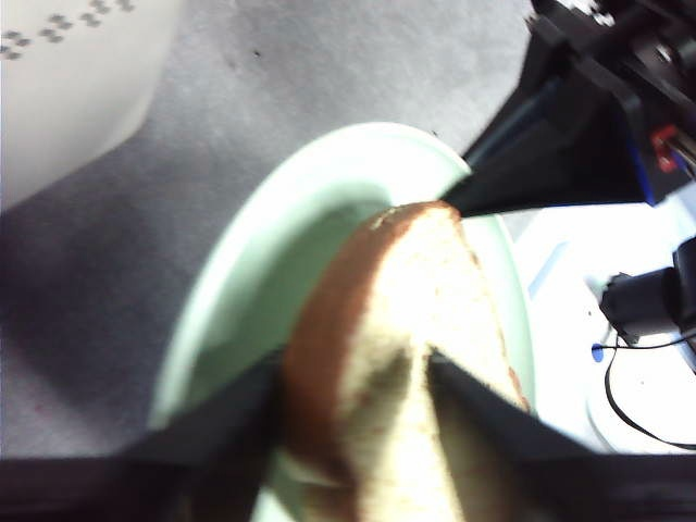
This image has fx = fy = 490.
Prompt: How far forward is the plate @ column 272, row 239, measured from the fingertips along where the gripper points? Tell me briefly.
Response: 2 cm forward.

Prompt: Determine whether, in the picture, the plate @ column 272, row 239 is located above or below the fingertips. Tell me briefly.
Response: In the picture, the plate @ column 272, row 239 is above the fingertips.

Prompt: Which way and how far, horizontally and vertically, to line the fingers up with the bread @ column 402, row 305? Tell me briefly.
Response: Move 1 cm to the right and 2 cm up.

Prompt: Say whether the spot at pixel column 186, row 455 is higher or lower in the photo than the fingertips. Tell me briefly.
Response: The spot at pixel column 186, row 455 is lower in the photo.

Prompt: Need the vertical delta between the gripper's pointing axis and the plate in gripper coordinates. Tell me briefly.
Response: Should be 3 cm up.

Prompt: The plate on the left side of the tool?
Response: yes

